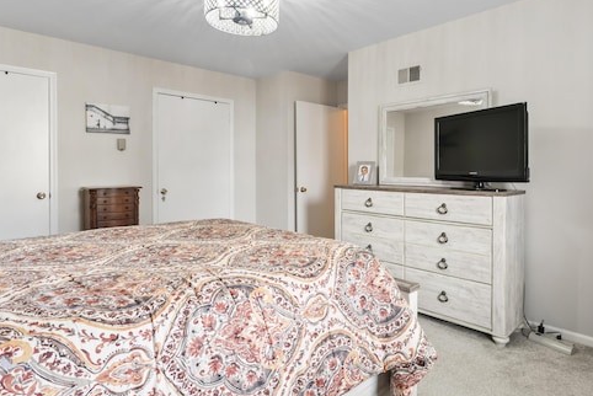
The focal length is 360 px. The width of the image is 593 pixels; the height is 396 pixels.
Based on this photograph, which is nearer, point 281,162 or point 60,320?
point 60,320

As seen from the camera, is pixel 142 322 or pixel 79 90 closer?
pixel 142 322

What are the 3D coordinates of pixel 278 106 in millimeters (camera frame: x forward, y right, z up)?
(4558, -210, 1170)

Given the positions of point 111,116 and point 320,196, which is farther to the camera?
point 320,196

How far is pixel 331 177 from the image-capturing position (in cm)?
483

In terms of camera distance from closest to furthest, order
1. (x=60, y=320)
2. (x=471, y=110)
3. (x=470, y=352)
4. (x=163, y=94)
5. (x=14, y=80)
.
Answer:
(x=60, y=320) → (x=470, y=352) → (x=471, y=110) → (x=14, y=80) → (x=163, y=94)

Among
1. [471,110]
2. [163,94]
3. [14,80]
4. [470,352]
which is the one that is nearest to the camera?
[470,352]

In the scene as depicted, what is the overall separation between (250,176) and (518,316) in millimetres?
3462

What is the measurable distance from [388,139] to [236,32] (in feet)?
5.87

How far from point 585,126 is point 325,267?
2.11 m

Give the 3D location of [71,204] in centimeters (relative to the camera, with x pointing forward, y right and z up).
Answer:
(370, -214, -5)

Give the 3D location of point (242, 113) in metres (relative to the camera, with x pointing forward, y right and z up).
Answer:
(4.81, -0.69, 1.13)

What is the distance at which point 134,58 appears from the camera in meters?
3.96

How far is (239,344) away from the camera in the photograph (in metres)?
1.09

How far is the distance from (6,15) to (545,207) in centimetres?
440

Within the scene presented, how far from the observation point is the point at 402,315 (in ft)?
4.84

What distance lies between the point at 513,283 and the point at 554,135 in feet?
3.49

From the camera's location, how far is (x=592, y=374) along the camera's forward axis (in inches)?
76.2

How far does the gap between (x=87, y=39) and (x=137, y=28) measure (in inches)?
26.3

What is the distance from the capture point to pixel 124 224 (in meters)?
3.71

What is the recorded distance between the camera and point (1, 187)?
337 centimetres

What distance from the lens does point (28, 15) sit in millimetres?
3017

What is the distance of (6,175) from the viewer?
3385 millimetres
